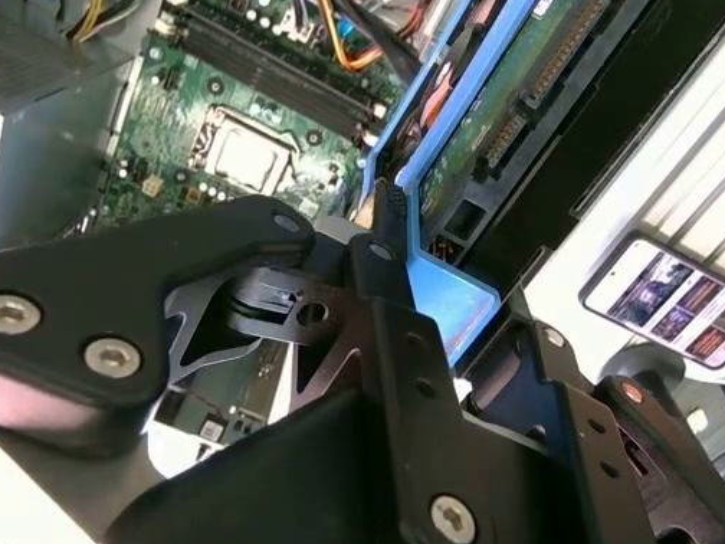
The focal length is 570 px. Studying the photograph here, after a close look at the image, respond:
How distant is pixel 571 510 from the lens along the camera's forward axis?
0.247 feet

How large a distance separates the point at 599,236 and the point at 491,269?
0.357 meters

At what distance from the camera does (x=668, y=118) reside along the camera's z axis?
40.5 cm

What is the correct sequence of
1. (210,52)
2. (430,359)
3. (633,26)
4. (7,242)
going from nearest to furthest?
(430,359), (633,26), (7,242), (210,52)

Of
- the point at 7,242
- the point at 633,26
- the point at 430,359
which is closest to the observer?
the point at 430,359

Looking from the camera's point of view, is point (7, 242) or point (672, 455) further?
point (7, 242)

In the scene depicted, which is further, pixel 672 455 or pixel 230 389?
pixel 230 389

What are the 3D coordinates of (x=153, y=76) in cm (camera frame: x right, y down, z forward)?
(-14.1, -13.2, 39.4)

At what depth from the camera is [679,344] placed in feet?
1.609

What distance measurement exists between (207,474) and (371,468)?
2.0cm

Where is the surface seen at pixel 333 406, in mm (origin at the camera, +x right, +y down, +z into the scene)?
(-4, 19, 79)

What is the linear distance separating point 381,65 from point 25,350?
0.356 meters

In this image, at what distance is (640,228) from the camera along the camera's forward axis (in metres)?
0.449

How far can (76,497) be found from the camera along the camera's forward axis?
2.49 inches

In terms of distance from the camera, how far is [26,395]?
2.46 inches

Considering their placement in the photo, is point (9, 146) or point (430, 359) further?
point (9, 146)

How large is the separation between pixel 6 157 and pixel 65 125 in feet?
0.199

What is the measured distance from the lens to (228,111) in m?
0.405

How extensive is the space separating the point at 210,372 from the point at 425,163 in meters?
0.300

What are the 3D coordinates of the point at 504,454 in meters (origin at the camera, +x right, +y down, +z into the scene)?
(0.021, 0.027, 0.084)

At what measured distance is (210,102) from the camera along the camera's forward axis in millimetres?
406

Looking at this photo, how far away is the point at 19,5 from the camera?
38.3 centimetres

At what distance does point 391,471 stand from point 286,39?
0.358 m
